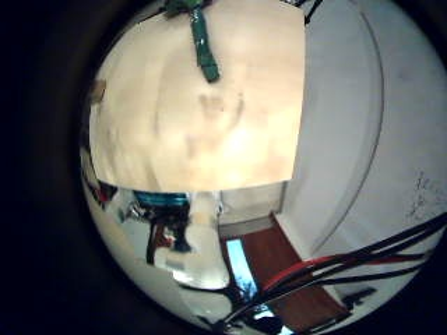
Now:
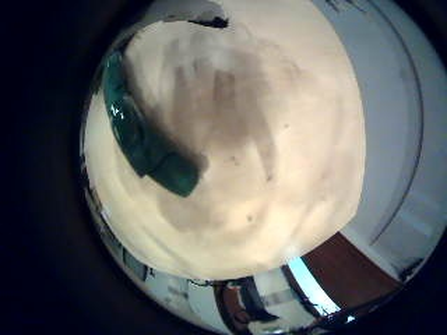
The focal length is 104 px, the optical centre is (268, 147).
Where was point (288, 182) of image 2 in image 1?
[245, 102]
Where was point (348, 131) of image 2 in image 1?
[284, 101]
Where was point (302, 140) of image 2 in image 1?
[257, 89]
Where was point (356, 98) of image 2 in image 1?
[297, 90]
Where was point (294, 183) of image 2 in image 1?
[247, 105]
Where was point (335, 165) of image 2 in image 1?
[271, 112]
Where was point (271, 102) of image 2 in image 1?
[252, 72]
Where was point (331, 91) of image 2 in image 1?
[280, 80]
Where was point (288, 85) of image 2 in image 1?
[260, 70]
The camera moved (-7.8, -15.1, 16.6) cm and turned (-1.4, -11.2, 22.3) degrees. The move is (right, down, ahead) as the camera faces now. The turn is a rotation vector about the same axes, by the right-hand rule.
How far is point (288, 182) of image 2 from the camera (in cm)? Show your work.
Match in image 1: (245, 102)
Lens distortion: small
With the camera's turn undone = (245, 102) rotated by (1.4, 11.2, -22.3) degrees = (250, 109)
Parallax in y = 109 − 182 = -73 px
Pixels from centre = 109 − 147 = -38 px
Depth = (focal length × move down − pixels from centre × move ahead) ÷ parallax = (104 × (-15.1) − (-38) × 16.6) ÷ (-73) = (-1570.4 − (-630.8)) ÷ (-73) = -939.6 ÷ (-73) = 12.9 cm
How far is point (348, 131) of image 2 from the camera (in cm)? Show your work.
Match in image 1: (284, 101)
Lens distortion: too large to triangulate
Depth by eye ≈ 14.0 cm
